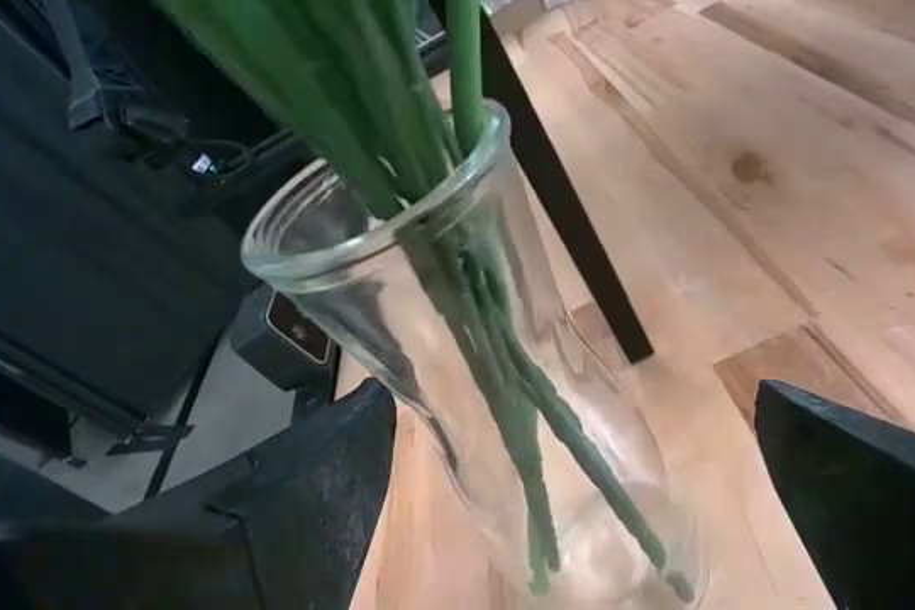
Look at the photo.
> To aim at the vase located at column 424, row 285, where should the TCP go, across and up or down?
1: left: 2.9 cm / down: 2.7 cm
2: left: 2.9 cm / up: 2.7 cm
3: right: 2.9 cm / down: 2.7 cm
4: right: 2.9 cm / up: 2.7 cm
2
